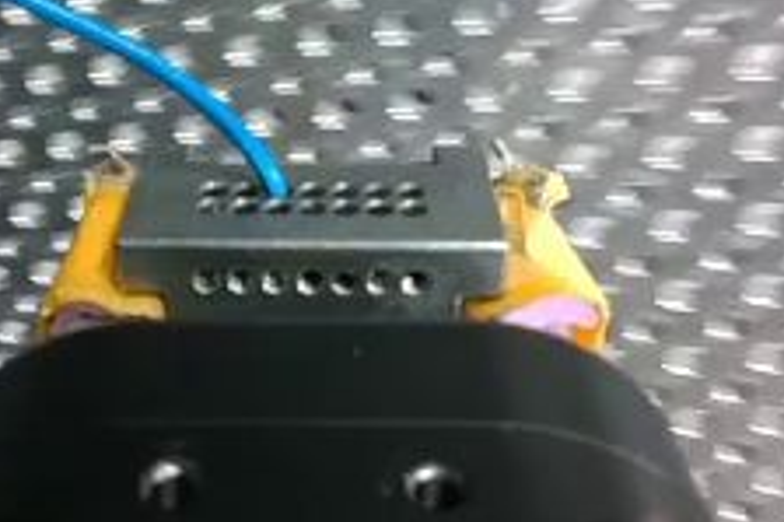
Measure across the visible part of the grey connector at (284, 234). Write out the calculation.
True size ~ 4.1 cm
Opposite edges: (117, 234), (505, 234)
Size in pixels = 505 - 117 = 388 px
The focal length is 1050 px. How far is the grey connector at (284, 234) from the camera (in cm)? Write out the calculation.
Distance = focal length * true size / size in pixels = 1050 * 4.1 / 388 = 11.1 cm
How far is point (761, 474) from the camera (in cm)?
28.6
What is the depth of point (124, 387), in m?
0.082
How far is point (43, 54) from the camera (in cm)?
28.7
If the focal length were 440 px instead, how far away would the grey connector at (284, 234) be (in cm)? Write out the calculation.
Distance = focal length * true size / size in pixels = 440 * 4.1 / 388 = 4.6 cm
